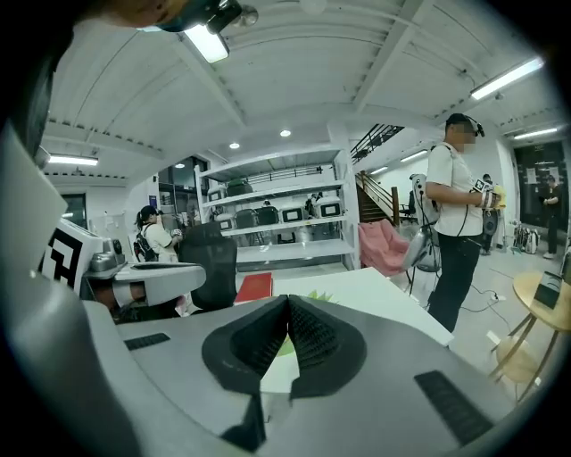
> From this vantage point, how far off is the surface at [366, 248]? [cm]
167.4 centimeters from the camera.
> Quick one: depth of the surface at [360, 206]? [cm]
That's 479.4 centimeters.
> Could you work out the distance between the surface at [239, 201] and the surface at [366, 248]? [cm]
roughly 194.9 centimeters
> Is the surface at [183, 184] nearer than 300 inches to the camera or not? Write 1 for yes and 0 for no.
1
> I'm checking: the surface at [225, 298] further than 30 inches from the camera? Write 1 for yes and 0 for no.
1
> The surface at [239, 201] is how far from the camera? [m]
It's roughly 1.960 meters from the lens.
